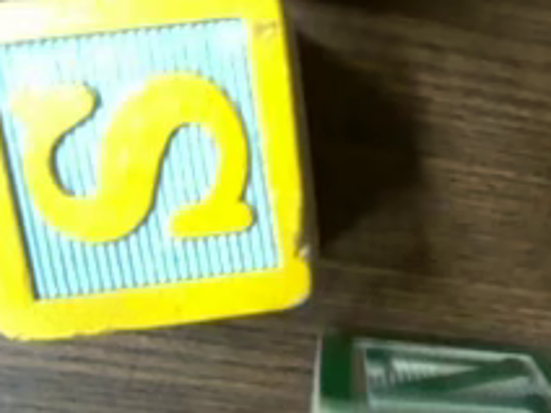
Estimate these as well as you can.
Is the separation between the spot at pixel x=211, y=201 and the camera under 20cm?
Yes.
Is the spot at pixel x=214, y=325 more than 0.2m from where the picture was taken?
No.
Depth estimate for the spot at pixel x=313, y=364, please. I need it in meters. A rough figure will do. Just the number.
0.11
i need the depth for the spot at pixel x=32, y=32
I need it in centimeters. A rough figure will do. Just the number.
8
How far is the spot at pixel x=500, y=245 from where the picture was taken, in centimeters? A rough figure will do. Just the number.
11
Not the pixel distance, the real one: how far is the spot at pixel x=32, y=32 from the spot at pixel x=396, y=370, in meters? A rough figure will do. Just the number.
0.05
